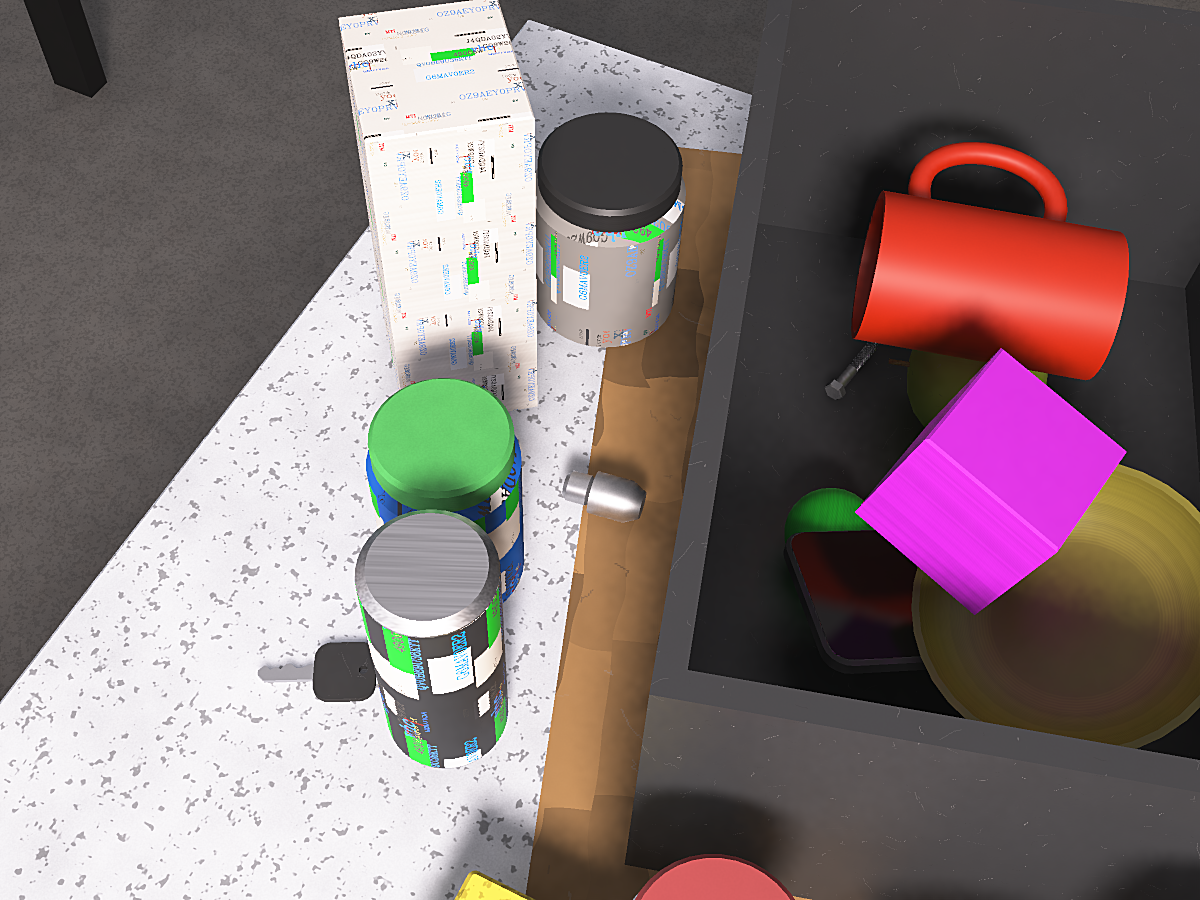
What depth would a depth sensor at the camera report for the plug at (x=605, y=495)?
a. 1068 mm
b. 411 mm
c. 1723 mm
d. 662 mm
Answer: d.
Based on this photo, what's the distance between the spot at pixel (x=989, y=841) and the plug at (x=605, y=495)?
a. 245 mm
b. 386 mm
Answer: a.
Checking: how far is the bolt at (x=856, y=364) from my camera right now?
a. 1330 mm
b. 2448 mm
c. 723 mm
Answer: c.
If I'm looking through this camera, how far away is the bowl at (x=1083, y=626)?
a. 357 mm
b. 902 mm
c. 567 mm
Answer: c.
